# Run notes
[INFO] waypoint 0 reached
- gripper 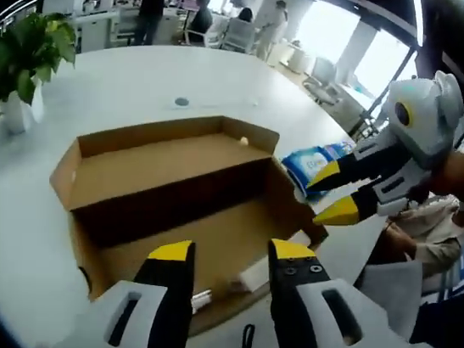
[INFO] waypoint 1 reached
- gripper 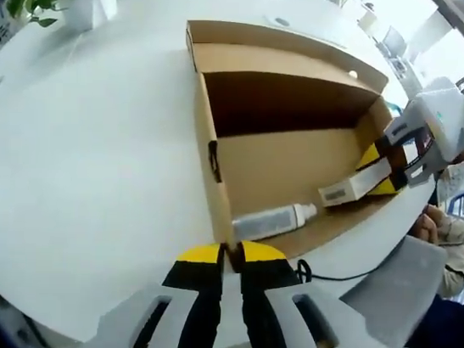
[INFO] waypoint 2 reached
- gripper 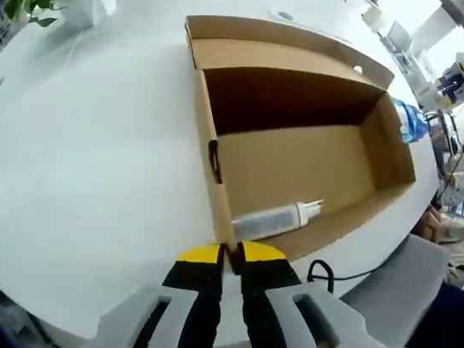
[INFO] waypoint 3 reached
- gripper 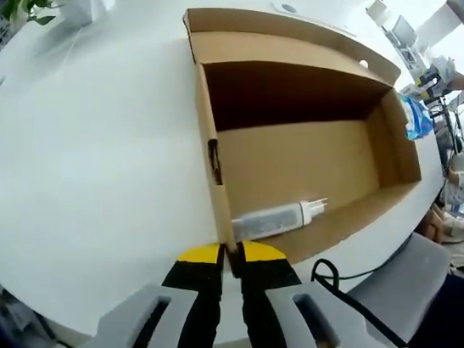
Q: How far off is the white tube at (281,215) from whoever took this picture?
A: 16.8 centimeters
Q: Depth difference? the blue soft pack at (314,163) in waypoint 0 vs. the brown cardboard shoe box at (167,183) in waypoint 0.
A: 19.9 centimeters
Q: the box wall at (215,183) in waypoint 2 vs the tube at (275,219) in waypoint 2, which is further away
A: The tube
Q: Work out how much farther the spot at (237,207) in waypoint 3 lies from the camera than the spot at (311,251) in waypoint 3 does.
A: 7.6 centimeters
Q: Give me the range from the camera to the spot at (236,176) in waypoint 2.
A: 19.8 centimeters
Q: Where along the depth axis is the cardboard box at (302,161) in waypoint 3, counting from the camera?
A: 21.1 centimeters
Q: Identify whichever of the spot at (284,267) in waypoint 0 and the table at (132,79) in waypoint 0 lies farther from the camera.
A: The table at (132,79) in waypoint 0
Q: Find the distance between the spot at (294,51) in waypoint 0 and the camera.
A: 357.9 centimeters
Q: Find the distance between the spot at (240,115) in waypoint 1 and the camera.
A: 19.6 centimeters
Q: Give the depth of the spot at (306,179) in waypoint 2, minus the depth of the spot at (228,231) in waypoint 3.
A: 11.6 centimeters
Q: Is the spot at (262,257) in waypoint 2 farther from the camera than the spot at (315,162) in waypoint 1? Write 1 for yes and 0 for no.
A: 0
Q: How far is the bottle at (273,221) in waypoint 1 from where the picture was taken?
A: 17.3 centimeters
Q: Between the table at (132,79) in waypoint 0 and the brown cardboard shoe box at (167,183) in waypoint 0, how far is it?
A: 45.9 centimeters
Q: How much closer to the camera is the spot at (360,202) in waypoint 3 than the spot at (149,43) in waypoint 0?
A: 170.4 centimeters
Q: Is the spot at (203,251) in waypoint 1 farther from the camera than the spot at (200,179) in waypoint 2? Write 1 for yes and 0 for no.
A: 0
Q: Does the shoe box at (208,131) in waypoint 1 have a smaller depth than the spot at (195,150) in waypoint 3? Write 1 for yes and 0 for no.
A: 1
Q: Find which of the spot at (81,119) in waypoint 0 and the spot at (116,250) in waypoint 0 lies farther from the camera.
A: The spot at (81,119) in waypoint 0
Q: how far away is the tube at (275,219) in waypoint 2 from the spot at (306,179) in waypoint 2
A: 7.9 centimeters
